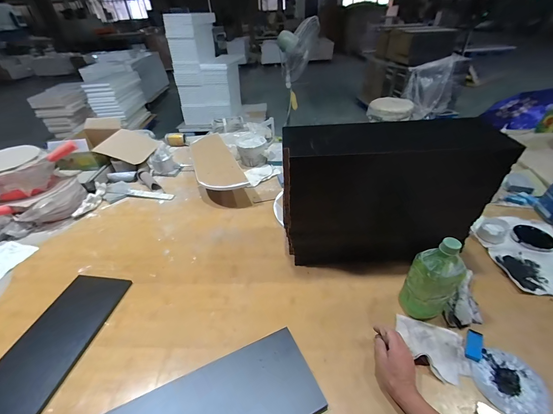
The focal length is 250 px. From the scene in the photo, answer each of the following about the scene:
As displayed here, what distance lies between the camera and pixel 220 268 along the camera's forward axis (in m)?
0.701

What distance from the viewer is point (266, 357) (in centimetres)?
50.7

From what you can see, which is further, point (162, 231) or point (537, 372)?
point (162, 231)

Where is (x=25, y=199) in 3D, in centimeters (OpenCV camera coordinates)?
(-83.1, -2.4, 83.1)

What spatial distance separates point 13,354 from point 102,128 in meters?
0.995

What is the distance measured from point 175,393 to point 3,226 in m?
0.853

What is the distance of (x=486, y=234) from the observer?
75.2 centimetres

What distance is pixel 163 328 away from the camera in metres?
0.575

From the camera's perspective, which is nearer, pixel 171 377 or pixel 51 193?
pixel 171 377

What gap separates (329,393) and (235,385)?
175 mm

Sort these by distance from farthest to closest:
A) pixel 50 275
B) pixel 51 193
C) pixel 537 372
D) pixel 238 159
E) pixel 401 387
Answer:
pixel 238 159, pixel 51 193, pixel 50 275, pixel 537 372, pixel 401 387

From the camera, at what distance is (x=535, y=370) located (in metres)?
0.488

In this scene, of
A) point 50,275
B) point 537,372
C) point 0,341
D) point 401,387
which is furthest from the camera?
point 50,275

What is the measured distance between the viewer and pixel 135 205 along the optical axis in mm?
950

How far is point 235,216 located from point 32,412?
2.028ft

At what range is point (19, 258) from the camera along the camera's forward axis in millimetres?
749

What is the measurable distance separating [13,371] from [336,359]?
656mm

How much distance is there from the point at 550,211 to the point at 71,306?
4.560 ft

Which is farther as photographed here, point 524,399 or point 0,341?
point 0,341

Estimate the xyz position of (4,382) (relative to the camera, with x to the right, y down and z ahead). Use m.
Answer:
(-0.536, 0.346, 0.491)

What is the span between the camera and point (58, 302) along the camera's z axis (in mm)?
631

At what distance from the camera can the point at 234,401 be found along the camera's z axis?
1.506 ft

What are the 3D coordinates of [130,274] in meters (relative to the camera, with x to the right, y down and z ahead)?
(-0.407, 0.188, 0.697)
